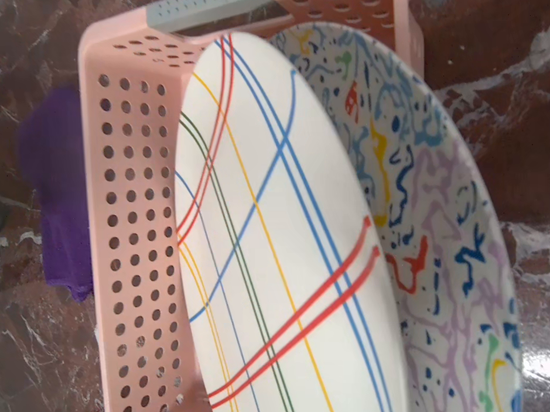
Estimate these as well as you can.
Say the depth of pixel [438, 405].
14.2 centimeters
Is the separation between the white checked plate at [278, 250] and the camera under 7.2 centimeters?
no
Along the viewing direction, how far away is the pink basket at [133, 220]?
31.1 centimeters
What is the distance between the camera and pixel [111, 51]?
27.5 centimeters
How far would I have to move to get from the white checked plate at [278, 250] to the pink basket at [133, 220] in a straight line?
17.2 centimeters
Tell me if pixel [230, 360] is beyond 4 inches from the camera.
yes
